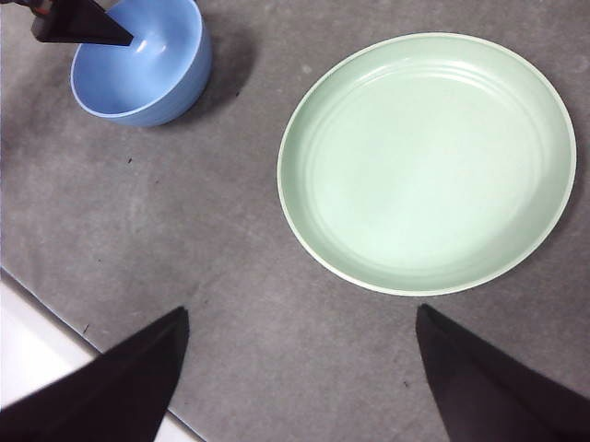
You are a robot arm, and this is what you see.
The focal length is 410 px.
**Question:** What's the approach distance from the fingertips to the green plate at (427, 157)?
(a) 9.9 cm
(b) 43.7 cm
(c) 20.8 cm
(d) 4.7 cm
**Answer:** (c)

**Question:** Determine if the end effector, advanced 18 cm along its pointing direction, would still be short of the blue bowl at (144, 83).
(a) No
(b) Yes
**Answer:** (b)

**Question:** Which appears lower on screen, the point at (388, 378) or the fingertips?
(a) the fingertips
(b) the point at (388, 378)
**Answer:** (b)

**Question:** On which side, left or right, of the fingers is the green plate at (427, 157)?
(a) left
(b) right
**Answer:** (b)

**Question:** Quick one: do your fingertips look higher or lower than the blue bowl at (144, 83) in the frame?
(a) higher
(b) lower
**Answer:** (b)

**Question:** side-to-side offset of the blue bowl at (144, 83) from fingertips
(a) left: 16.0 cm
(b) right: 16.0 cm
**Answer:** (a)

